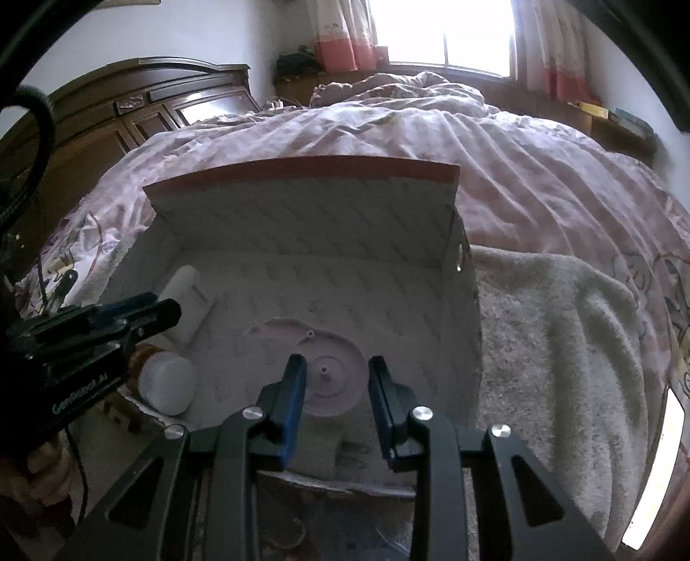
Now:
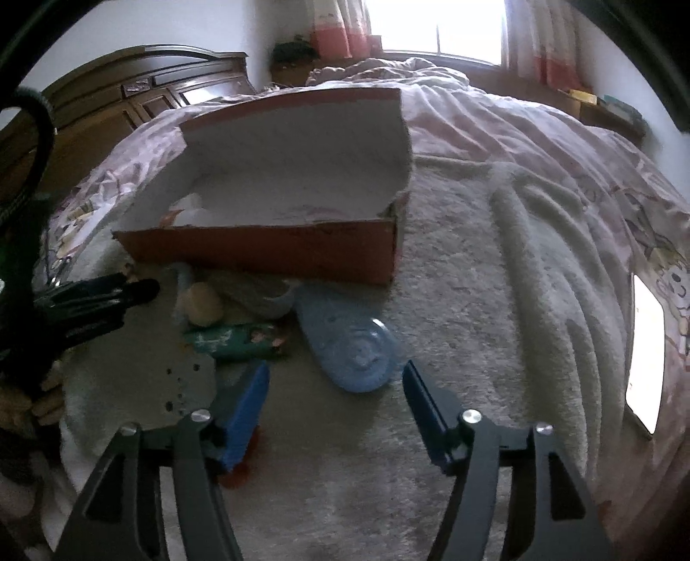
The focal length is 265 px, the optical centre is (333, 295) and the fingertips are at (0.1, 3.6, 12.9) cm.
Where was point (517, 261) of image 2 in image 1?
[567, 436]
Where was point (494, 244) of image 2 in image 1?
[546, 409]
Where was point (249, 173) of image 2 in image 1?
[245, 253]
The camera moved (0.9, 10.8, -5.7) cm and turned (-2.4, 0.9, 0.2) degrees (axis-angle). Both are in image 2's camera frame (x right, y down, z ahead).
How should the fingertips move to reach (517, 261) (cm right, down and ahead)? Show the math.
In image 1: (567, 436)
Lens distortion: too large to triangulate
Depth ≈ 15.9 cm
Right of the camera ≈ 13.5 cm
Down from the camera ≈ -2.5 cm
Offset = (right, down, depth) − fingertips = (13.5, -2.5, 15.9) − (0.1, 3.6, 12.9) = (13.4, -6.1, 3.0) cm
Between the fingers? no
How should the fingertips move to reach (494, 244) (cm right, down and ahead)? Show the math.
In image 1: (546, 409)
Lens distortion: too large to triangulate
Depth ≈ 18.0 cm
Right of the camera ≈ 12.8 cm
Down from the camera ≈ -4.0 cm
Offset = (right, down, depth) − fingertips = (12.8, -4.0, 18.0) − (0.1, 3.6, 12.9) = (12.7, -7.6, 5.1) cm
Between the fingers? no
